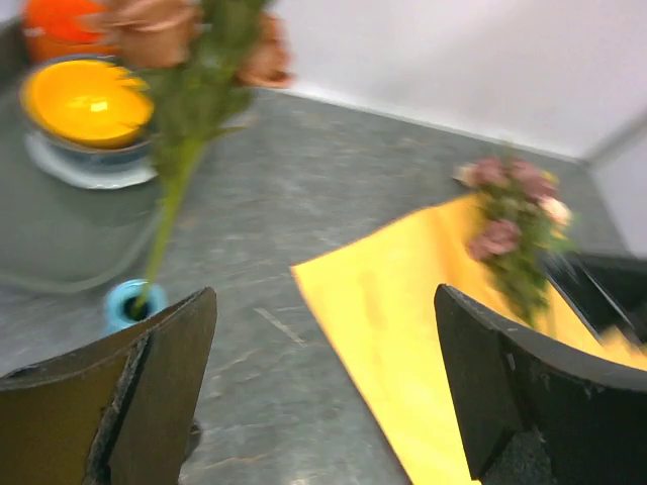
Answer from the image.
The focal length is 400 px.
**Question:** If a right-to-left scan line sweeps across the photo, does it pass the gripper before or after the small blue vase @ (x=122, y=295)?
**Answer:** Before.

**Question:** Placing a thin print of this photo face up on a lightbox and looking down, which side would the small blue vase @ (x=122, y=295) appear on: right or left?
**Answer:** Left.

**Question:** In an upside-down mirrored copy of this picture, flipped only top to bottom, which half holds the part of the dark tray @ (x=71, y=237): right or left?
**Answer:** Left.

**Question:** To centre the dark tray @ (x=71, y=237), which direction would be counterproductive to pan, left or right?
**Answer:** Right.

